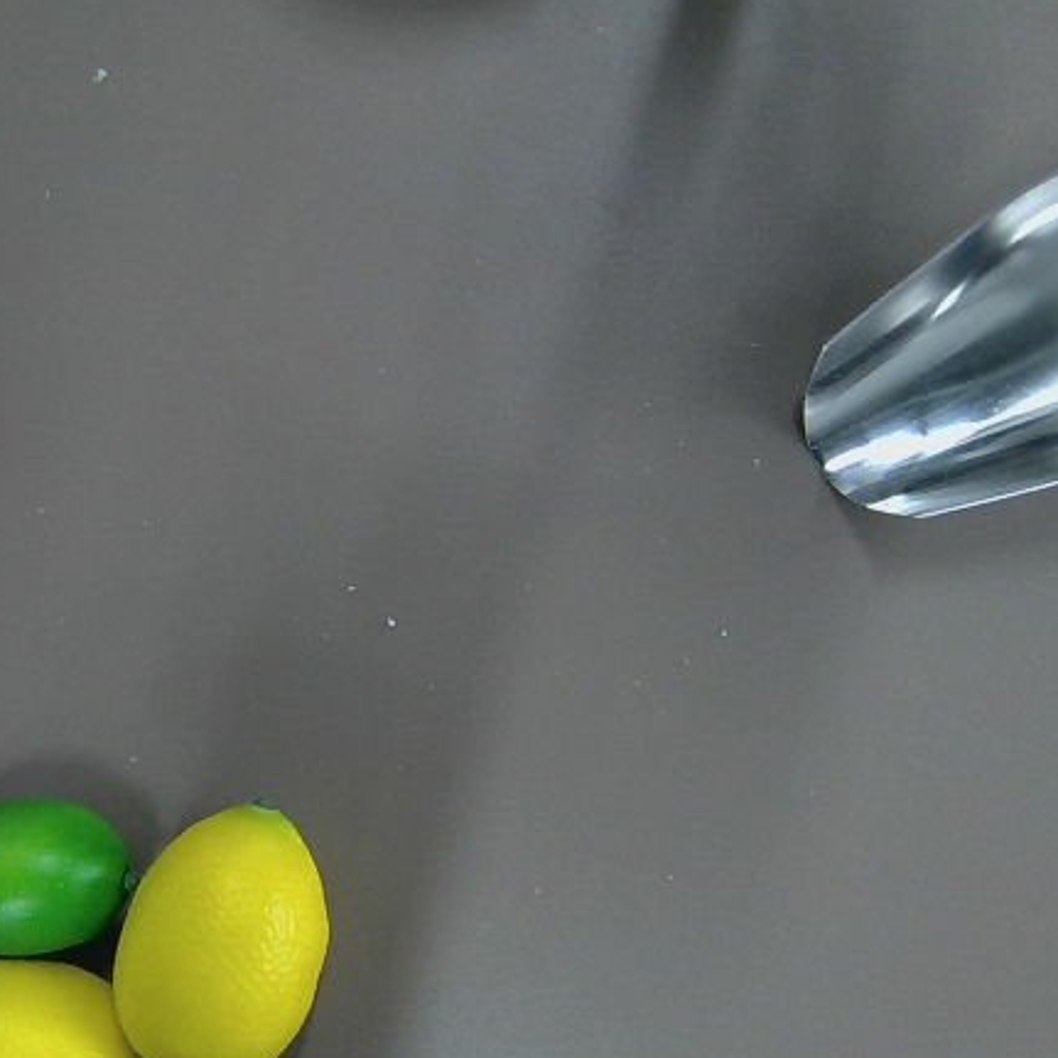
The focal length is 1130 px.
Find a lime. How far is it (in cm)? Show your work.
Location: (23, 872)
Edges: (27, 799), (27, 953)
Span in the image = 953 - 799 = 154 px
Physical span: about 5.0 cm
Depth = focal length * physical span / span in the image = 1130 * 5.0 / 154 = 36.7 cm
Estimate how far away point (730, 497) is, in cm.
40.9
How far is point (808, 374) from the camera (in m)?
0.410
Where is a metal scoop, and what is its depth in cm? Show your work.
Location: (1017, 369)
Edges: (973, 228), (1046, 486)
Span in the image = sqrt((1046 - 973)^2 + (486 - 228)^2) = 268 px
Physical span: about 9.1 cm
Depth = focal length * physical span / span in the image = 1130 * 9.1 / 268 = 38.4 cm
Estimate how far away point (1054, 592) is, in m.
0.395
